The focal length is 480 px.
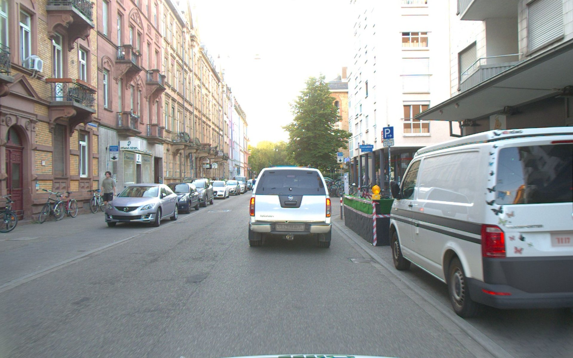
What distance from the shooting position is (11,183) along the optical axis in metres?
16.7

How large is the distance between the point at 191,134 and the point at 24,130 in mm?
32798

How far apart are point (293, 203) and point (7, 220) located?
9.94 metres

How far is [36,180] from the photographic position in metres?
17.8

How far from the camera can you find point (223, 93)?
257ft

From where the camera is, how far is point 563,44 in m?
8.92

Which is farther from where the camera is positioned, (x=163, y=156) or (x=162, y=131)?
(x=163, y=156)

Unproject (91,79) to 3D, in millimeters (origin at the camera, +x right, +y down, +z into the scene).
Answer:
(-9607, -4427, 23190)

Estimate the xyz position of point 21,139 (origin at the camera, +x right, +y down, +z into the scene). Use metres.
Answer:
(-9.76, -1.26, 17.43)

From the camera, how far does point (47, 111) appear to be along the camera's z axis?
18735mm

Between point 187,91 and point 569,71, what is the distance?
4122cm

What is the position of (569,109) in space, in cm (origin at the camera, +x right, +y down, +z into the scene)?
(704, -160, 1218)

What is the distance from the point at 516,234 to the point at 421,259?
8.15 feet

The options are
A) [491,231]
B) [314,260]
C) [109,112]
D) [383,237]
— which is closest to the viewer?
[491,231]

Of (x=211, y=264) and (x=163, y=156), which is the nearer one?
(x=211, y=264)

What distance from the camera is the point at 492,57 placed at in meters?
13.8

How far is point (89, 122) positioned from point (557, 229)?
1993cm

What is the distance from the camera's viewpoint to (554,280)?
4612 millimetres

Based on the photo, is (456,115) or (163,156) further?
(163,156)

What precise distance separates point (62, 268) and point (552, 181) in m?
8.07

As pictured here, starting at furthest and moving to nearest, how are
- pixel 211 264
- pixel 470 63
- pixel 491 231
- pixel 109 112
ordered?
pixel 109 112 > pixel 470 63 > pixel 211 264 > pixel 491 231

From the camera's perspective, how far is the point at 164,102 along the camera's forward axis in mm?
37928

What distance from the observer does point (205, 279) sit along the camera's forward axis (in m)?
7.30
